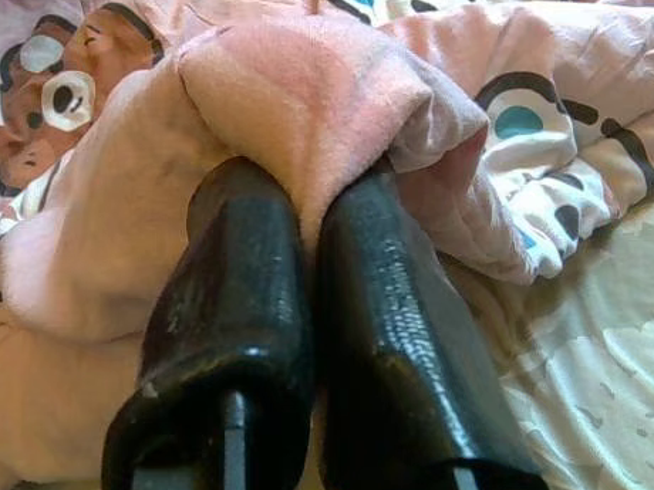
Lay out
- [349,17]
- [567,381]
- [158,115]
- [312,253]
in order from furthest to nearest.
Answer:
1. [349,17]
2. [567,381]
3. [158,115]
4. [312,253]

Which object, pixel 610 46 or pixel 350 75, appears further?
pixel 610 46

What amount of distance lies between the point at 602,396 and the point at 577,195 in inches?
4.31

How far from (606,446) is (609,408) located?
0.019 m

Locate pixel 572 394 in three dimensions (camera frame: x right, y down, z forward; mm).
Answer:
(123, 75, 301)

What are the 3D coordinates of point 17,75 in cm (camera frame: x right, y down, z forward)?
(-25.5, -13.9, 44.3)

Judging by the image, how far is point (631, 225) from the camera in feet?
1.144

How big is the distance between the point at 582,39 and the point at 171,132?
0.306 metres

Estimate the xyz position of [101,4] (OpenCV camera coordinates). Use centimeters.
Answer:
(-19.6, -20.9, 47.2)

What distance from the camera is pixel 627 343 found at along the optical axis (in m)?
0.312

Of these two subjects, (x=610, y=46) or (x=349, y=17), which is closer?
(x=610, y=46)

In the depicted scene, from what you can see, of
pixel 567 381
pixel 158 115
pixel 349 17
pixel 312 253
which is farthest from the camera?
pixel 349 17

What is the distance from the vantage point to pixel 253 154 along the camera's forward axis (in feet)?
0.257

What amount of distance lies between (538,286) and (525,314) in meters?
0.021

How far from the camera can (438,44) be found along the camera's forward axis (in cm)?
34.0

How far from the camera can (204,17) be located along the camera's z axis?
45.4 cm

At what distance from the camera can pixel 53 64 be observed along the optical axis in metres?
0.448

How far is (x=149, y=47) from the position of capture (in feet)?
1.455

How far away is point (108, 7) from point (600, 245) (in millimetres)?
415

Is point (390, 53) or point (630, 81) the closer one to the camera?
point (390, 53)

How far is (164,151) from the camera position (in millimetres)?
97

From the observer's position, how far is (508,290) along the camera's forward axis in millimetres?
330

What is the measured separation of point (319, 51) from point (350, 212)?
2.5 centimetres
